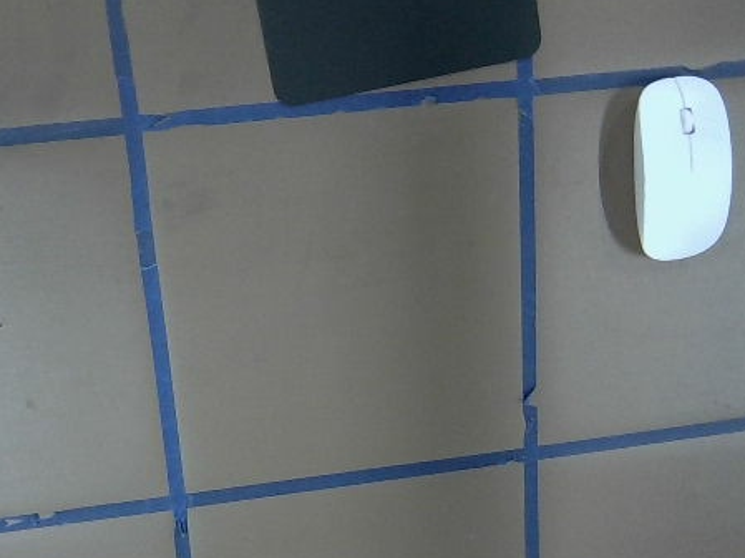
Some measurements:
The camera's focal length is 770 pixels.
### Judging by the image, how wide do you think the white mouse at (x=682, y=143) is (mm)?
approx. 61 mm

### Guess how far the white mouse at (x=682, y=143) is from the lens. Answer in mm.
approx. 467 mm

